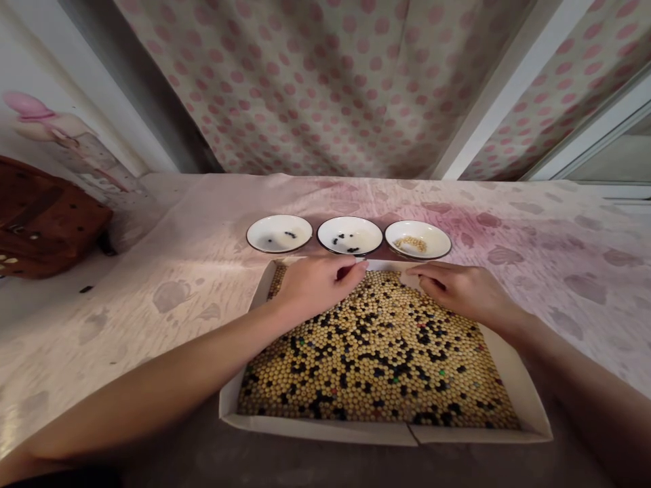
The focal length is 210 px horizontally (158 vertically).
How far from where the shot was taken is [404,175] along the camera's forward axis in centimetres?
72.5

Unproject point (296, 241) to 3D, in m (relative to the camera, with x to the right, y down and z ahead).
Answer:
(-0.054, -0.006, 0.396)

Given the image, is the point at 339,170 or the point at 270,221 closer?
the point at 270,221

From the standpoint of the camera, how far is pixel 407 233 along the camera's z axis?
15.97 inches

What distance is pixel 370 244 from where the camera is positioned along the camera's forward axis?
36.8 cm

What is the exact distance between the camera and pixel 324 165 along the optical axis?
2.219ft

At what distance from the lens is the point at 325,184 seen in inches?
21.08

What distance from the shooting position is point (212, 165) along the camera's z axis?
0.64m

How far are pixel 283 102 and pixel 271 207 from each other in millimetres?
342

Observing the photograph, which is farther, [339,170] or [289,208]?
[339,170]

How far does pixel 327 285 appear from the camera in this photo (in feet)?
0.77

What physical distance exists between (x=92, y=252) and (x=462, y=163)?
32.47 inches

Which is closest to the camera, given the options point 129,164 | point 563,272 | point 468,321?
point 468,321

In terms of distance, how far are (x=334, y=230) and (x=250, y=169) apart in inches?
20.54

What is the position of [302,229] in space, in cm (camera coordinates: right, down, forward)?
(-4.3, -3.6, 38.9)

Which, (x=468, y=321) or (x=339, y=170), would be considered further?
(x=339, y=170)

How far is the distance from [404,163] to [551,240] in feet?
1.52

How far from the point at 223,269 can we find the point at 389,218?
0.34 m

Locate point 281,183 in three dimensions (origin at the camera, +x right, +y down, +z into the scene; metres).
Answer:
(-0.112, -0.206, 0.538)

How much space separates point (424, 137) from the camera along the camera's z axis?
1.858 ft

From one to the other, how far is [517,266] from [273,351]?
43.5cm

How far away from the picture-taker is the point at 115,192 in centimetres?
40.7

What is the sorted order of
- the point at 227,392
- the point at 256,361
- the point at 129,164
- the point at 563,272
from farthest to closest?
the point at 129,164 > the point at 563,272 > the point at 256,361 > the point at 227,392
